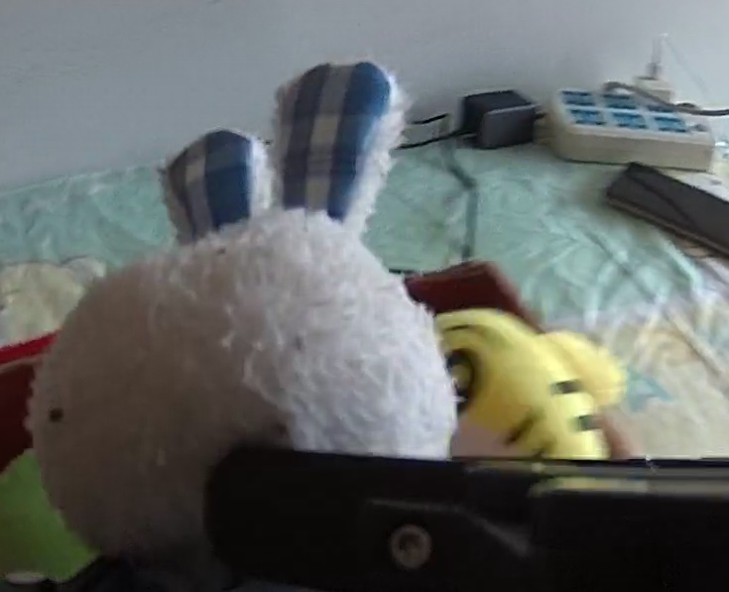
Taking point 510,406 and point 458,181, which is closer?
point 510,406

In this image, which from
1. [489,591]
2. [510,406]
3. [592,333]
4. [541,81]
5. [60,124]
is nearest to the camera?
[489,591]

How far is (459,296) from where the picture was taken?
0.306 m

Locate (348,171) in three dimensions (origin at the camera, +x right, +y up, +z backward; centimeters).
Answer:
(-0.3, 2.6, -15.2)

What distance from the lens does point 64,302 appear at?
1.608 ft

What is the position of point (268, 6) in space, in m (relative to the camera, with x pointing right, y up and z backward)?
(-0.080, 0.248, -0.594)

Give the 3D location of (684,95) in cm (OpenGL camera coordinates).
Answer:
(34.1, 22.0, -72.0)

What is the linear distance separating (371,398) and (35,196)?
0.592 meters

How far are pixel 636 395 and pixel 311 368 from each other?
37.1 cm

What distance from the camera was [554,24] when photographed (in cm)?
67.0

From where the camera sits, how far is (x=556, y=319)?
47.7 centimetres

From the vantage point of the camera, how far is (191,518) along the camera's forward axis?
0.324 feet

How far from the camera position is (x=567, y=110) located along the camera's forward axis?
65.1cm

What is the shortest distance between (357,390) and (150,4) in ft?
1.833

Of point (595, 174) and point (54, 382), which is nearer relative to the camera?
point (54, 382)

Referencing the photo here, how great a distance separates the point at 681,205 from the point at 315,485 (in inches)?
22.48

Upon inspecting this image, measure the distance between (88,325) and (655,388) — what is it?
0.395 metres

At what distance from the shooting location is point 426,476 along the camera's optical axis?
7.7 centimetres

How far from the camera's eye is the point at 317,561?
83 millimetres

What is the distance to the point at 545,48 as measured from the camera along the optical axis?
0.684 meters

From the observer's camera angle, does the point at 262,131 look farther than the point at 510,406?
Yes

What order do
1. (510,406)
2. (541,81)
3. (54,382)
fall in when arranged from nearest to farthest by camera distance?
(54,382) < (510,406) < (541,81)
